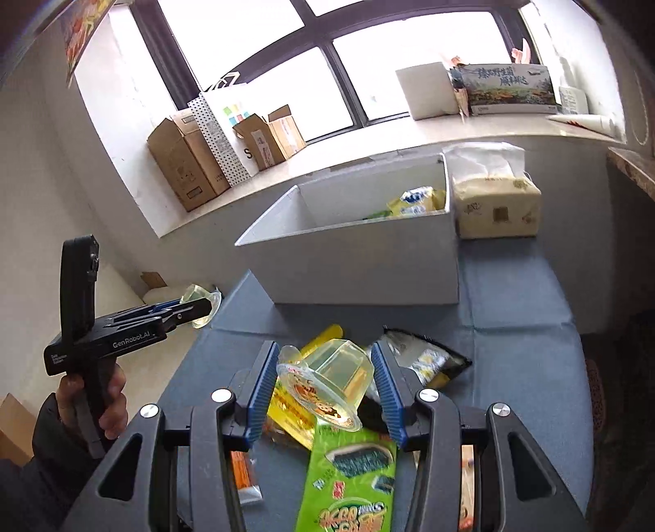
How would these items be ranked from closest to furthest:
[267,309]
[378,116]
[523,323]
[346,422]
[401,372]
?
[401,372], [346,422], [523,323], [267,309], [378,116]

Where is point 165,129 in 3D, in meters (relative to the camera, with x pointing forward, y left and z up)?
(0.678, 0.590, 0.577)

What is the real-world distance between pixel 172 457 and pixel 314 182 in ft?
1.541

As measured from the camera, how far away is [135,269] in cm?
113.2

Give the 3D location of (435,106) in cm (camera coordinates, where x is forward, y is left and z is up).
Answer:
(56.5, -34.2, 53.4)

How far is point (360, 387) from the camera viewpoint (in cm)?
10.8

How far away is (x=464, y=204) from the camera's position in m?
0.299

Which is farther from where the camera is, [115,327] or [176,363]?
[176,363]

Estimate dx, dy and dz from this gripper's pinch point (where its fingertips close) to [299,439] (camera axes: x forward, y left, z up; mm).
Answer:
(68, 22, -106)

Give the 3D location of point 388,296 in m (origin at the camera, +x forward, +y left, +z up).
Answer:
(0.301, -0.080, -0.015)

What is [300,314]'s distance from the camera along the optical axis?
368mm

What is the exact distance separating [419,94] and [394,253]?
654 mm

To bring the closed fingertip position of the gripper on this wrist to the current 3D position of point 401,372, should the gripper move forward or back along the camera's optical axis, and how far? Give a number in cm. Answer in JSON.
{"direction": "back", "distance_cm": 4.2}

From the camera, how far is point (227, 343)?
382 mm

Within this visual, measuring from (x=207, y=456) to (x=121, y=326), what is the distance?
0.569ft

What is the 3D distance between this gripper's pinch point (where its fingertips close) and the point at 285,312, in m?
0.260

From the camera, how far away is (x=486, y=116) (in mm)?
444

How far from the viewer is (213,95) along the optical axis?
666 millimetres

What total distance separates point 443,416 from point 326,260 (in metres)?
0.247

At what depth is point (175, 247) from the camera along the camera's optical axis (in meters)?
0.846

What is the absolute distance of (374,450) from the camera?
170 millimetres

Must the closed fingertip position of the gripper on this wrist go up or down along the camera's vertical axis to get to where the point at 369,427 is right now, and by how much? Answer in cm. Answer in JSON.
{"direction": "down", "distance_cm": 8.2}

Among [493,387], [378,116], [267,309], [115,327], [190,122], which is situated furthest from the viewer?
[378,116]

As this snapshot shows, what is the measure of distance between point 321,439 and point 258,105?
46.94 inches

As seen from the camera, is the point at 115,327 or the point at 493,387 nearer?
the point at 115,327

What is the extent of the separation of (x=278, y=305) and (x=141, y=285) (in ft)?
4.003

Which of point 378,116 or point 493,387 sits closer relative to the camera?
point 493,387
